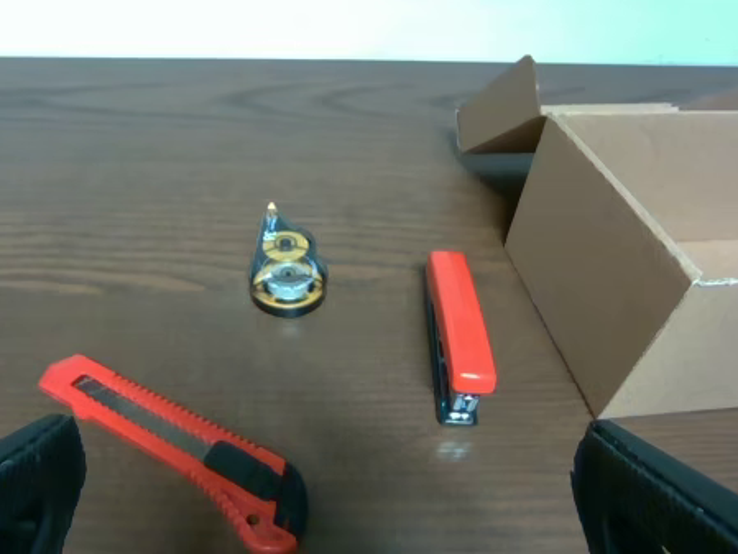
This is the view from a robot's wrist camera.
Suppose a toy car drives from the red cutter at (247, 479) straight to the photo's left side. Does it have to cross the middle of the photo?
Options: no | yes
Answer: no
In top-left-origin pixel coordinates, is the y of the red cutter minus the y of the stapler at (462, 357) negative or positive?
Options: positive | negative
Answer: positive
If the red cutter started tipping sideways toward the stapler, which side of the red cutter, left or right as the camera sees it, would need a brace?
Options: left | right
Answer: right
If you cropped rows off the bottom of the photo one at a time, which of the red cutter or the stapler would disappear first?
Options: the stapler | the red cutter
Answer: the red cutter
